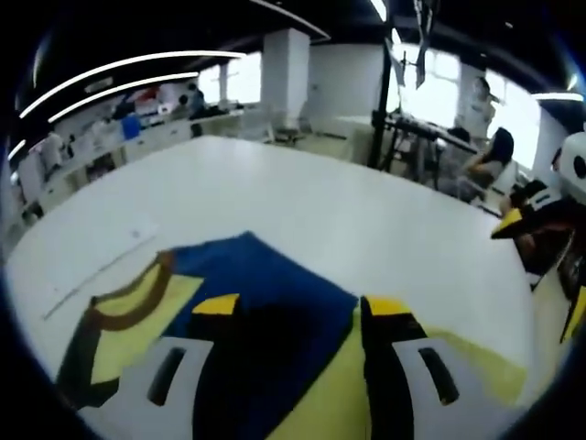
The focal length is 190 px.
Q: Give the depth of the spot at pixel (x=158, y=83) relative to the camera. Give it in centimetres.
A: 344.9
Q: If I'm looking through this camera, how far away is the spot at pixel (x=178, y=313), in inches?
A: 5.1
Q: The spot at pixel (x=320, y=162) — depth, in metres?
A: 0.475
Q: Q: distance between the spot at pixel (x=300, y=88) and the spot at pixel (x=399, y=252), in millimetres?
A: 4479
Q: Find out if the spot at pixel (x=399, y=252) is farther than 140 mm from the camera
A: yes
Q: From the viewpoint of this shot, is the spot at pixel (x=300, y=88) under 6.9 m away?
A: yes
